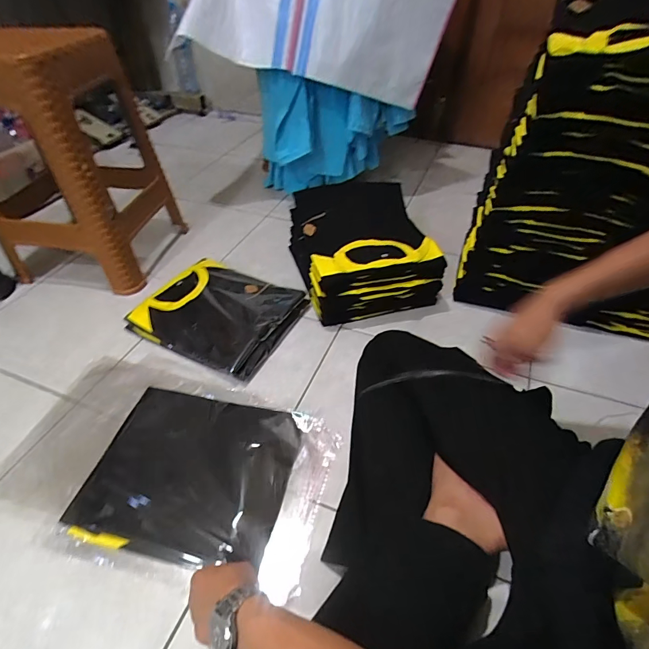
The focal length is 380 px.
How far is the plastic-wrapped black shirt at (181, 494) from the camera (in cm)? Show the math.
Edges: (58, 518), (301, 580)
Real size ≈ 40.7 cm
Size in pixels = √((301 - 58)² + (580 - 518)²) = 251 px
Depth = focal length · real size / size in pixels = 380 · 40.7 / 251 = 61.6 cm
